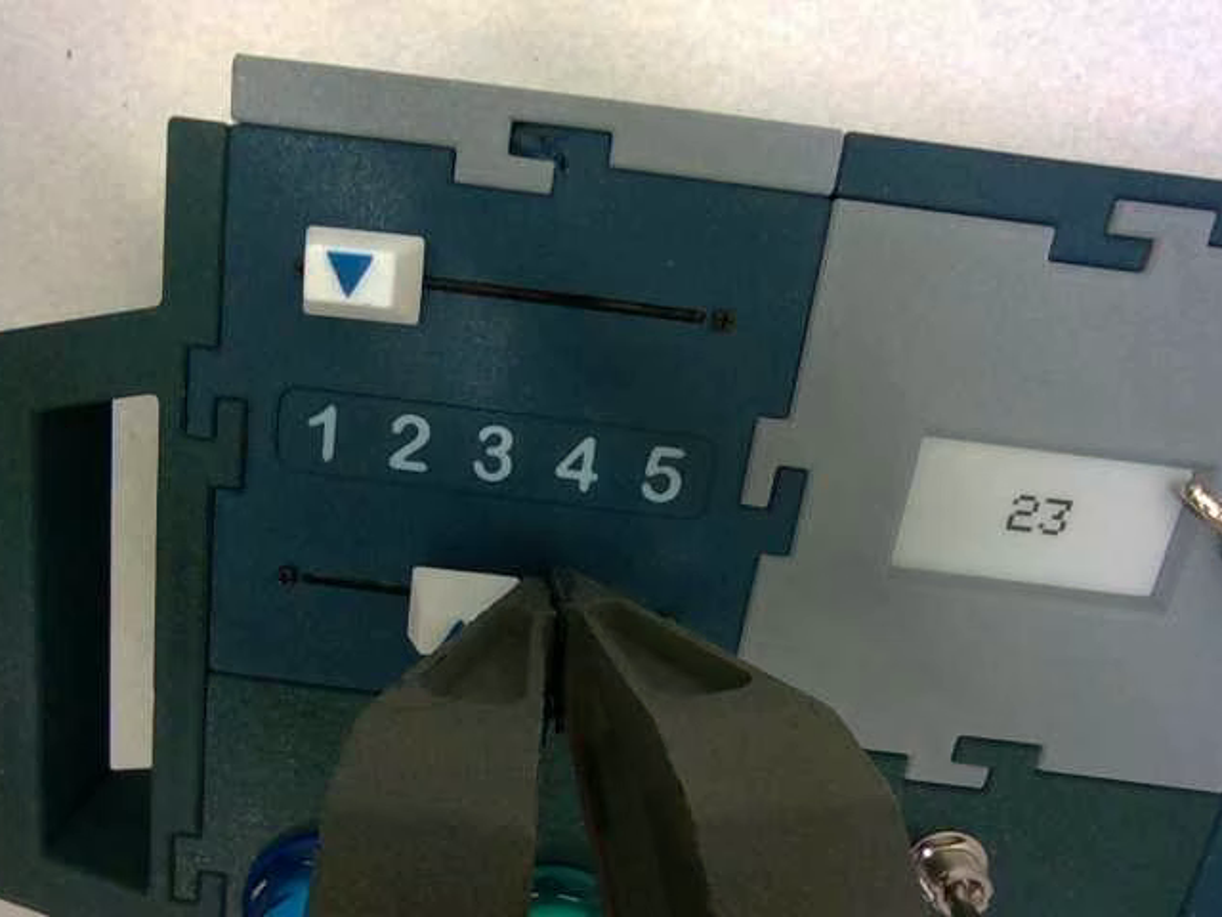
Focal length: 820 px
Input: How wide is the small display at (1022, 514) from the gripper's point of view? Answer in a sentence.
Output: The breadth of the small display at (1022, 514) is about 25 mm.
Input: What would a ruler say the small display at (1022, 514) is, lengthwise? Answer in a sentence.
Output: End to end, the small display at (1022, 514) spans about 49 mm.
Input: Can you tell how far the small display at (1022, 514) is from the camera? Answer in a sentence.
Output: From where the picture was taken, the small display at (1022, 514) is about 146 mm away.
